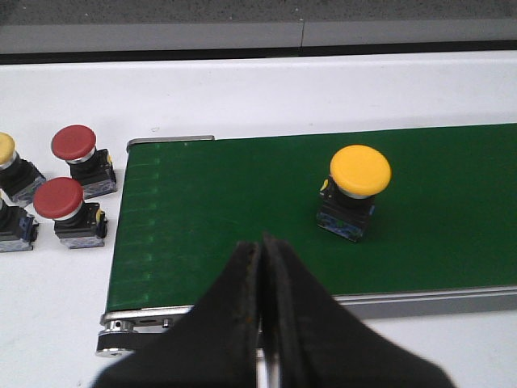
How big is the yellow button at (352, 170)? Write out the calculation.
Actual span ≈ 3.9 cm
Endpoints: (330, 170), (390, 170)
Span in pixels = 390 − 330 = 60 px
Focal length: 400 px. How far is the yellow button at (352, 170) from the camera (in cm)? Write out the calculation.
Depth = focal length × actual span / span in pixels = 400 × 3.9 / 60 = 26.0 cm
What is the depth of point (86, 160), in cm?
35.8
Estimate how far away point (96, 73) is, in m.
0.504
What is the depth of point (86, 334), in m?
0.332
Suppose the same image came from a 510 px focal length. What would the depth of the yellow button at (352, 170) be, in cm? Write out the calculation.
Depth = focal length × actual span / span in pixels = 510 × 3.9 / 60 = 33.1 cm
